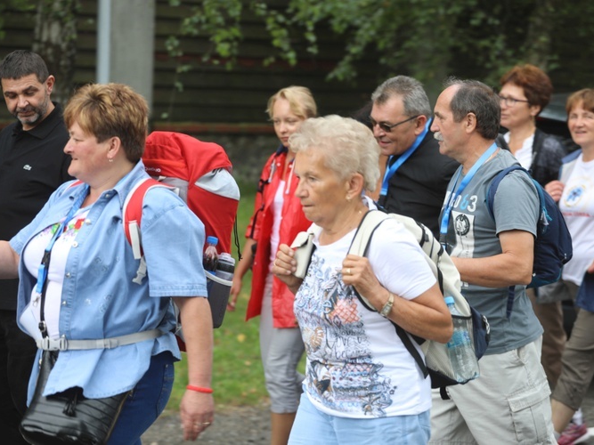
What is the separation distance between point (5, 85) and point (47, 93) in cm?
23

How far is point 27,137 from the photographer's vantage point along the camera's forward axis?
9218mm

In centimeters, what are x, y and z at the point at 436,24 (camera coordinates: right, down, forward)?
(145, -205, 2051)

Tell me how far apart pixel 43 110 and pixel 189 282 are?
304 centimetres

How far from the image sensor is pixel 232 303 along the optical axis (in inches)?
471

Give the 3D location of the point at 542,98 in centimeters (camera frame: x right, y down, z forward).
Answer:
(147, -74, 1188)

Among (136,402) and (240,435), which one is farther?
(240,435)

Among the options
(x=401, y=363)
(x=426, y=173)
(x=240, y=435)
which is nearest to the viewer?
(x=401, y=363)

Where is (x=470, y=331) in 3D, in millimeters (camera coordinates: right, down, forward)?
(584, 367, 6665)

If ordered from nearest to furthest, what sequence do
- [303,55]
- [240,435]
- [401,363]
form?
[401,363]
[240,435]
[303,55]

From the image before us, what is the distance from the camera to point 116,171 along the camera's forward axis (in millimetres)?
6593

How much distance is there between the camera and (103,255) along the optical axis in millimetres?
6308

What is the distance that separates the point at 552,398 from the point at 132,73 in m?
3.33

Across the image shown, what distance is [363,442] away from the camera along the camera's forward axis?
248 inches

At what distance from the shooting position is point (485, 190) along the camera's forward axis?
7.45m

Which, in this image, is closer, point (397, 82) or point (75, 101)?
point (75, 101)

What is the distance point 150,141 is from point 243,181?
852 inches

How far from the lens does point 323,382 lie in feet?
21.1

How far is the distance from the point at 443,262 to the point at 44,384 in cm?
136

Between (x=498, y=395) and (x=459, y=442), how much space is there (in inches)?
21.4

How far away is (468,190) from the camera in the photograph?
24.9 ft

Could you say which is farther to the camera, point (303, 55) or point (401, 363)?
point (303, 55)

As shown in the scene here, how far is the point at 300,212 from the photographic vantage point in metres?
10.2
